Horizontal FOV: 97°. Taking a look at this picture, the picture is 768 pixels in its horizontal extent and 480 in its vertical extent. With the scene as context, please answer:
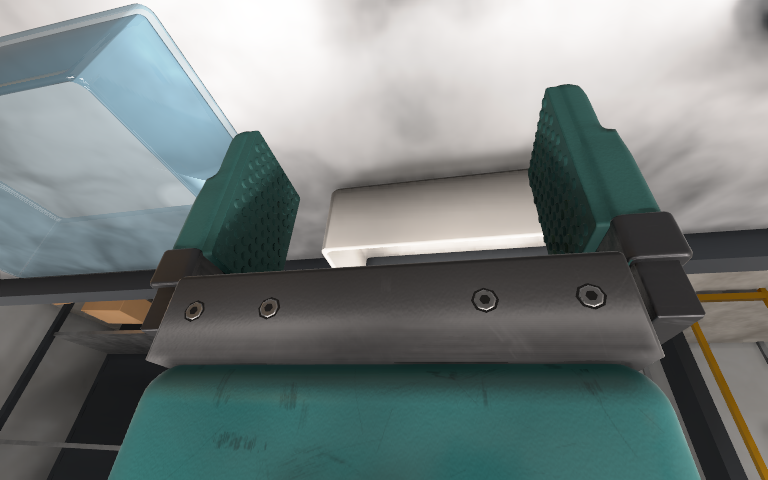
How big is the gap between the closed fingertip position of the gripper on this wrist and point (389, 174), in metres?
0.12

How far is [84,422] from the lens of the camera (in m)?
2.75

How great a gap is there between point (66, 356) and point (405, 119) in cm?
422.7

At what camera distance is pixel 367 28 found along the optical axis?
0.16 m

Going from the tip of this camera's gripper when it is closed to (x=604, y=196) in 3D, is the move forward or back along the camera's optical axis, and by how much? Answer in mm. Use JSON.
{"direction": "back", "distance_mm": 50}

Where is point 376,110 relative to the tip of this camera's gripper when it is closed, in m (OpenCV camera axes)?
(-0.010, -0.043, 0.071)

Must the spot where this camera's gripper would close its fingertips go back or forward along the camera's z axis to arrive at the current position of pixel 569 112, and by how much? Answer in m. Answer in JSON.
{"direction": "back", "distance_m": 0.033}

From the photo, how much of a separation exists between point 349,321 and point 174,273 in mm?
53

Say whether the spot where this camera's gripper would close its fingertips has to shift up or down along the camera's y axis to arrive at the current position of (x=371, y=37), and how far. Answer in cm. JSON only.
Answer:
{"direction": "up", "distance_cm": 6.6}

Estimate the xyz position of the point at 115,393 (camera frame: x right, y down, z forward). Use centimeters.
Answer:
(-223.8, 128.0, 283.3)

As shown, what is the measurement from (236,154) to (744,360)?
4.32 meters

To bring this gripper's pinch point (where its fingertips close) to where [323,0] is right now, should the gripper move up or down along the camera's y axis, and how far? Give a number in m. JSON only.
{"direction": "up", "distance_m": 0.075}

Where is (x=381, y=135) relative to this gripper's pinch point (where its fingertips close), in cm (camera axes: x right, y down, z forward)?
(-0.7, -3.3, 8.6)

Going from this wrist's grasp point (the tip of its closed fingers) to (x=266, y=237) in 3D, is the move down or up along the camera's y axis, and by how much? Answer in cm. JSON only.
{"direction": "down", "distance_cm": 3.2}

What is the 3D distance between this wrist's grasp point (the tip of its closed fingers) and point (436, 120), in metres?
0.09

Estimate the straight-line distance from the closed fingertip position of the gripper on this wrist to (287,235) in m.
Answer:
0.06

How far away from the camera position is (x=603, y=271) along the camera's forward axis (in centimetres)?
6.1

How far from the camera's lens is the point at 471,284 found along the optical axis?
6.4 centimetres

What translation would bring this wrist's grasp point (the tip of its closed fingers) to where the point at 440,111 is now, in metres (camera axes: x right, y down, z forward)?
(0.027, -0.042, 0.070)

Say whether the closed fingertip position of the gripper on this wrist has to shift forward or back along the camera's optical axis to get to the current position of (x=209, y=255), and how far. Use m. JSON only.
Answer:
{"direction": "back", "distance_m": 0.034}
